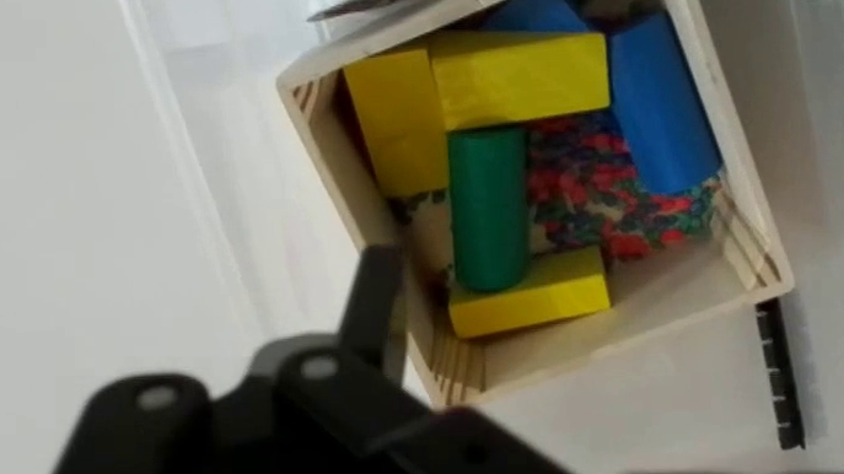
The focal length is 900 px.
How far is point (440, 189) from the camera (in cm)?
34.7
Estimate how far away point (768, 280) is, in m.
0.304
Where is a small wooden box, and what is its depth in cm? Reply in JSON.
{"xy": [721, 273], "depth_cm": 32.6}
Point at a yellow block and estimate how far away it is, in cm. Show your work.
Location: (563, 291)
Edges: (449, 310), (604, 276)
Size in pixels = sqrt((604 - 449)^2 + (310 - 276)^2) = 159 px
Physical size: about 6.0 cm
Distance = focal length * physical size / size in pixels = 900 * 6.0 / 159 = 34.0 cm
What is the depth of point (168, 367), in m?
0.387
